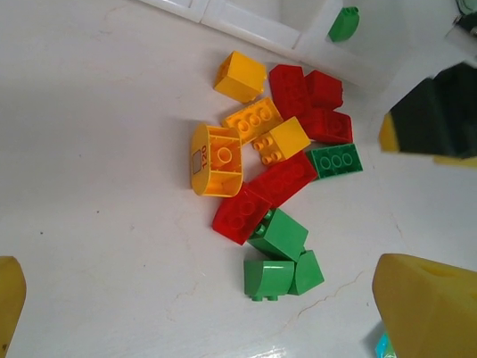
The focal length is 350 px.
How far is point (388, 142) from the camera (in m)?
0.277
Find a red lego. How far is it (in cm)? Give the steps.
Position in the image: (240, 212)
Edge pixels: (224, 235), (254, 193)
Apparent span = sqrt((254 - 224)**2 + (235 - 193)**2) = 52 px
Actual span ~ 4.6 cm
Distance = focal length * actual span / apparent span = 350 * 4.6 / 52 = 31.0 cm
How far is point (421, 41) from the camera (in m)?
0.539
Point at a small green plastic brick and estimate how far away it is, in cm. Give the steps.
Position in the image: (267, 278)
Edge pixels: (244, 281), (291, 281)
Apparent span = 291 - 244 = 47 px
Actual span ~ 4.0 cm
Distance = focal length * actual span / apparent span = 350 * 4.0 / 47 = 29.8 cm
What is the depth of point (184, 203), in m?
0.310
